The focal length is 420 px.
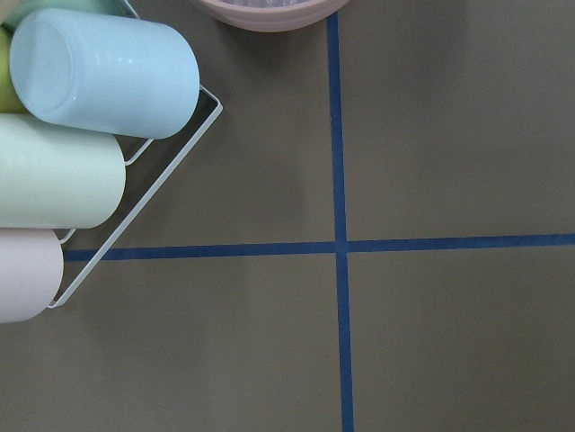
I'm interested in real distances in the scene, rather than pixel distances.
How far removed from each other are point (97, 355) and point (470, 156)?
0.362 meters

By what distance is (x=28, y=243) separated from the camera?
0.832 feet

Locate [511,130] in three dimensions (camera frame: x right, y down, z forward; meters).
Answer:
(0.192, -0.075, 0.358)

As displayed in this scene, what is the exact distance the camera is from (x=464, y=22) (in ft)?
1.184

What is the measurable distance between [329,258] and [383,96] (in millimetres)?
147

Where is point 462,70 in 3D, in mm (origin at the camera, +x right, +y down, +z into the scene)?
(150, -127, 360)

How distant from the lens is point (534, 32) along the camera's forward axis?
1.180ft

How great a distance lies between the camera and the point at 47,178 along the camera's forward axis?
23.0 cm

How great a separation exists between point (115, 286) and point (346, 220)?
0.677 ft

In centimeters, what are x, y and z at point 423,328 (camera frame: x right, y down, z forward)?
(11.5, 9.3, 35.4)

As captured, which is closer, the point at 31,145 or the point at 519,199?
the point at 31,145

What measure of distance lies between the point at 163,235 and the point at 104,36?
180 millimetres

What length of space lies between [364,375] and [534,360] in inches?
5.67

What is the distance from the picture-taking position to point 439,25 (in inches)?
14.21

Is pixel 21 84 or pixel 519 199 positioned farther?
pixel 519 199

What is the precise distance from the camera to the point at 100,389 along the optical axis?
357 mm

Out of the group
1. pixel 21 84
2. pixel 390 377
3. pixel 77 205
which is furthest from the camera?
pixel 390 377

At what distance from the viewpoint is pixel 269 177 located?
0.359 m

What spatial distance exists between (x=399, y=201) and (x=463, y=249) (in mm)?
68

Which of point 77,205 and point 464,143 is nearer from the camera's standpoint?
point 77,205

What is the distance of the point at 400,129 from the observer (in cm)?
35.9

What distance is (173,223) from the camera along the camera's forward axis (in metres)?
0.360

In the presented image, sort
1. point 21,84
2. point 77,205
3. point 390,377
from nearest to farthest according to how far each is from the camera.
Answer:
point 21,84 < point 77,205 < point 390,377
